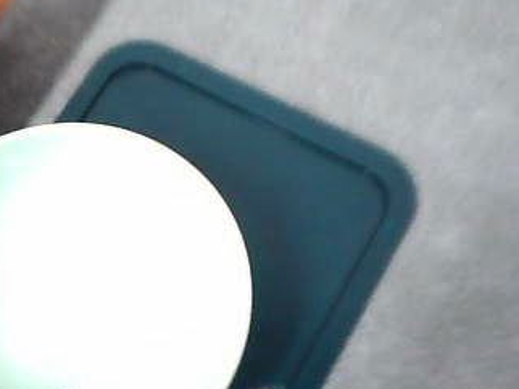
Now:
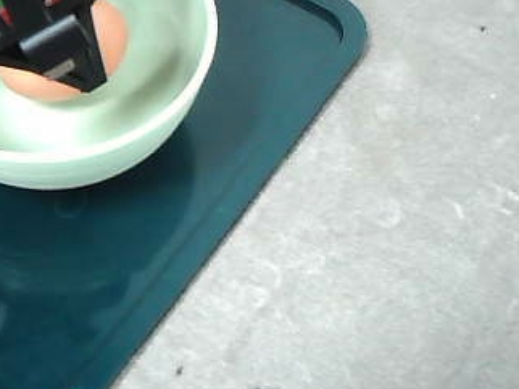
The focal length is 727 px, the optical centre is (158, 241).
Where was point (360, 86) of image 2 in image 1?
[411, 258]
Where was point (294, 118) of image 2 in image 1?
[340, 315]
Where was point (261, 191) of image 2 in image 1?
out of view
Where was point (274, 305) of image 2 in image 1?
out of view
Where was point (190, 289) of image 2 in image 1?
out of view
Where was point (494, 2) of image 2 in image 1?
out of view
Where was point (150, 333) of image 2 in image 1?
out of view
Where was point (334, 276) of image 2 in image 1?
out of view
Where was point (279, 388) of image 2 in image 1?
out of view
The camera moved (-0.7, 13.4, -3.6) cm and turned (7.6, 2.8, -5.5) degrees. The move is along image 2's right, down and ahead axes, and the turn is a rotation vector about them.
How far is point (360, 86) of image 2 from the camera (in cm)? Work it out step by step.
Same point in image 1: (411, 258)
Lens distortion: small
Without the rotation = (411, 258) rotated by (-7.6, -2.8, 5.5) degrees = (368, 377)
Disparity in y = 377 − 86 = 291 px
Pixels from centre = 377 − 241 = 136 px
Depth = (focal length × move down − pixels from centre × move ahead) / disparity = (727 × 13.4 − 136 × (-3.6)) / 291 = (9741.8 − (-489.6)) / 291 = 10231.4 / 291 = 35.2 cm
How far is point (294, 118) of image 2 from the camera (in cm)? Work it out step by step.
Same point in image 1: (340, 315)
Lens distortion: small
Without the rotation = (340, 315) rotated by (-7.6, -2.8, 5.5) degrees = (294, 429)
Disparity in y = 429 − 118 = 311 px
Pixels from centre = 429 − 241 = 188 px
Depth = (focal length × move down − pixels from centre × move ahead) / disparity = (727 × 13.4 − 188 × (-3.6)) / 311 = (9741.8 − (-676.8)) / 311 = 10418.6 / 311 = 33.5 cm
